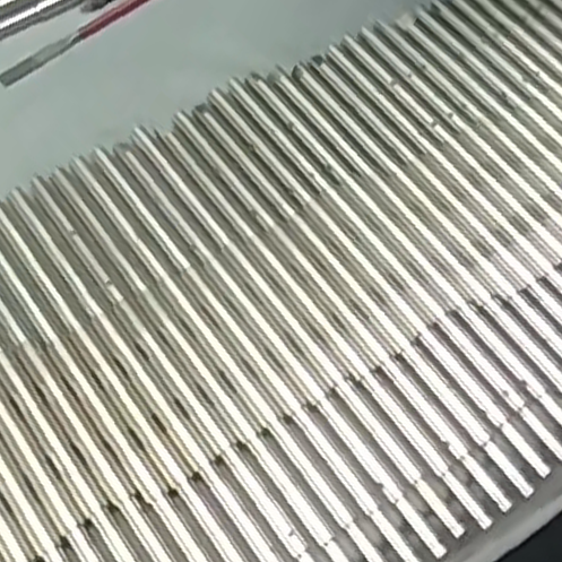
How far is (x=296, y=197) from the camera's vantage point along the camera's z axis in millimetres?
376

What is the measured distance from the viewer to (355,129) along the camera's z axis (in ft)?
1.295

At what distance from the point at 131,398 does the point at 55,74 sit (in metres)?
0.166

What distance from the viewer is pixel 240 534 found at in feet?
1.009

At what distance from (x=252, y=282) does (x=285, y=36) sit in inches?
5.22

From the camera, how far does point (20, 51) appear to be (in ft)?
1.354

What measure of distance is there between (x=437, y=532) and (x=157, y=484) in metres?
0.100

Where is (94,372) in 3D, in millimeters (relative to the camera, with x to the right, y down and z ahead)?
(-70, 35, 333)

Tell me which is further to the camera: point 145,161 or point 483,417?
point 145,161

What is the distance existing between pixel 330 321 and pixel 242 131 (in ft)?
0.326

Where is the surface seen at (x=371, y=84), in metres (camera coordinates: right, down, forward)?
(0.041, -0.089, 0.407)

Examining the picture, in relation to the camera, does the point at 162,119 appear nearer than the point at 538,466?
No

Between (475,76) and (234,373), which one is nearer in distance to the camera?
(234,373)

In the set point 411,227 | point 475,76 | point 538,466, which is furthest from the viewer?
point 475,76

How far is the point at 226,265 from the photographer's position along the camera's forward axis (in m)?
0.358

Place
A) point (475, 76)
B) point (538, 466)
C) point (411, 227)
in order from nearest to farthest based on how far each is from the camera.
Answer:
point (538, 466), point (411, 227), point (475, 76)

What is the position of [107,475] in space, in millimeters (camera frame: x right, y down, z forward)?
(-62, 70, 315)

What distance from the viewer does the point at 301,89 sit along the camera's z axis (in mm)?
404

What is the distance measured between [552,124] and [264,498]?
210 millimetres

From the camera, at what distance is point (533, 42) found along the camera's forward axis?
420mm

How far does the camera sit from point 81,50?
41.5cm

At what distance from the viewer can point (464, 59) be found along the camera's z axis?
1.357 feet

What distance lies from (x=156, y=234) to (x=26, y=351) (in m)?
0.072
